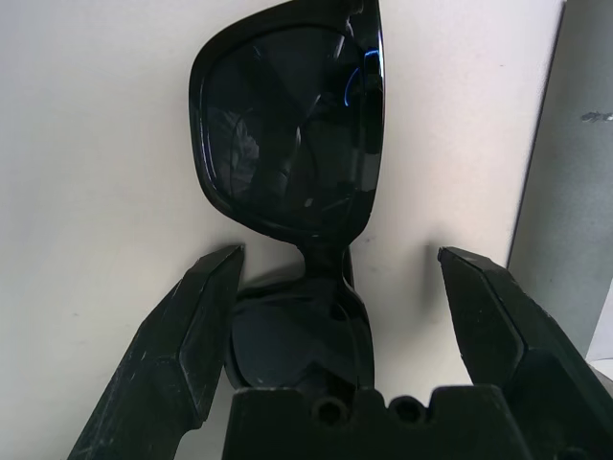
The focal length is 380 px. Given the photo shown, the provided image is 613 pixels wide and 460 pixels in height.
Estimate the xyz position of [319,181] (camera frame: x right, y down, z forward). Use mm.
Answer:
(5, -15, 117)

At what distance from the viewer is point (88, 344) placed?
12.9 centimetres

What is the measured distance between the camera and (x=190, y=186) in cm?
11.5

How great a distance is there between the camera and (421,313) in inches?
6.00

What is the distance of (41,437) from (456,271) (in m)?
0.161

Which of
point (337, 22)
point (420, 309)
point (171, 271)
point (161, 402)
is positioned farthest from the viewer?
point (420, 309)

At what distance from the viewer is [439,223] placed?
0.452ft

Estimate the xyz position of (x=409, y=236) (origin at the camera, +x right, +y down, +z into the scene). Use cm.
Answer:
(3.8, 0.2, 13.7)

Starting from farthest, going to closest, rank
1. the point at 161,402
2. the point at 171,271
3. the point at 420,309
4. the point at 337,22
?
1. the point at 420,309
2. the point at 171,271
3. the point at 337,22
4. the point at 161,402

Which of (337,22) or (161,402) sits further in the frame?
(337,22)

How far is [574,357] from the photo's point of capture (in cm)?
7.5

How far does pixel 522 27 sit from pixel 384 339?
12.0cm

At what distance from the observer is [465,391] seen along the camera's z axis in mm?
65

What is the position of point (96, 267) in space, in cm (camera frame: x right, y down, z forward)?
(-6.6, 1.2, 11.9)

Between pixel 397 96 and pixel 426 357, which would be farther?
pixel 426 357

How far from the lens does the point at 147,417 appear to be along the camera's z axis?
71mm

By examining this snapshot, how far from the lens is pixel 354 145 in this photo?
0.371ft

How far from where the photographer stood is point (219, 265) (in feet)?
0.352

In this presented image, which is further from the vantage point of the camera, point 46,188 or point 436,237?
point 436,237

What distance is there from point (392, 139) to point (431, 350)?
0.094m

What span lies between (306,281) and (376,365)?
2.31 inches

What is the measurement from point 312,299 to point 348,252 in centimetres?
2.0

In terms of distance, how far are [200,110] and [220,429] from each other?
0.126 metres
